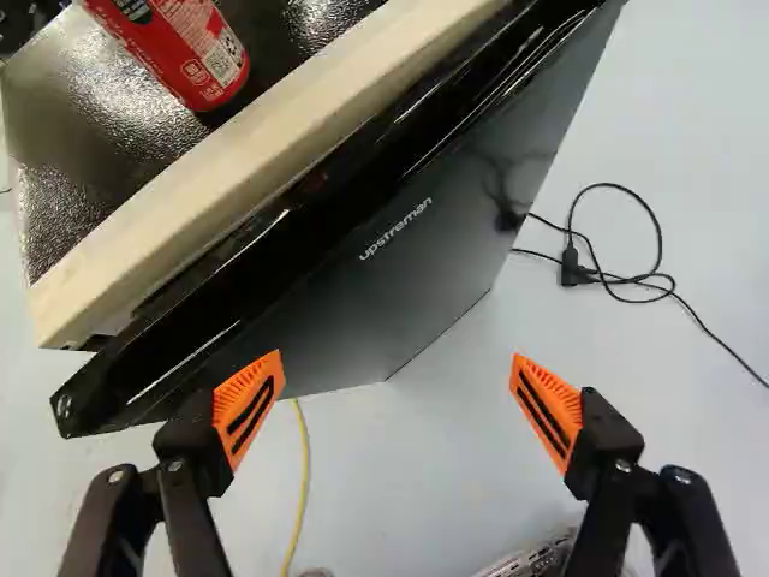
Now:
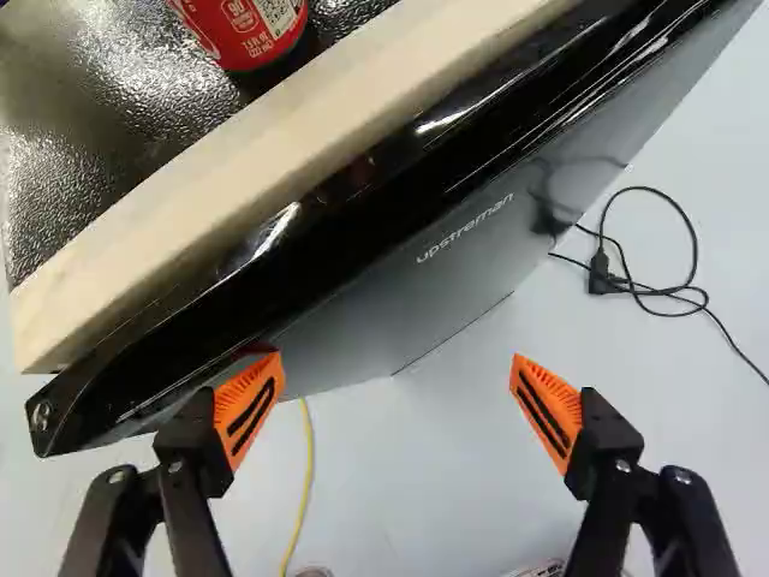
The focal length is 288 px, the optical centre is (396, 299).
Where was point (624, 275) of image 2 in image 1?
[593, 267]
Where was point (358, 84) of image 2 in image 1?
[286, 117]
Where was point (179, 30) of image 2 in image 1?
[155, 80]
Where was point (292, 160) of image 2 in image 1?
[239, 174]
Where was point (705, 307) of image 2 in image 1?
[673, 291]
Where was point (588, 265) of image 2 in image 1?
[559, 259]
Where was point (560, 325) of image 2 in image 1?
[537, 317]
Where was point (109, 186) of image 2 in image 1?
[106, 203]
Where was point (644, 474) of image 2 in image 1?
on the gripper
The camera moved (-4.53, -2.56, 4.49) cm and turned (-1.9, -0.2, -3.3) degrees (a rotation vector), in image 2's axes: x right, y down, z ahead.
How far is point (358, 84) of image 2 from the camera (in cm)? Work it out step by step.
Match in image 1: (286, 117)
Lens distortion: small
With the camera's turn undone = (286, 117) rotated by (1.9, 0.2, 3.3) degrees = (296, 97)
Parallax in x = 296 - 358 = -62 px
Pixels from centre = 296 - 396 = -100 px
Depth = (focal length * move right - pixels from centre * move ahead) / parallax = (288 * (-4.53) - (-100) * 4.49) / (-62) = (-1304.64 - (-449)) / (-62) = -855.64 / (-62) = 13.8 cm
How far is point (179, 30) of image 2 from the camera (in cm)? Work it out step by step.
Match in image 1: (155, 80)
Lens distortion: too large to triangulate
Depth by eye ~ 17.6 cm
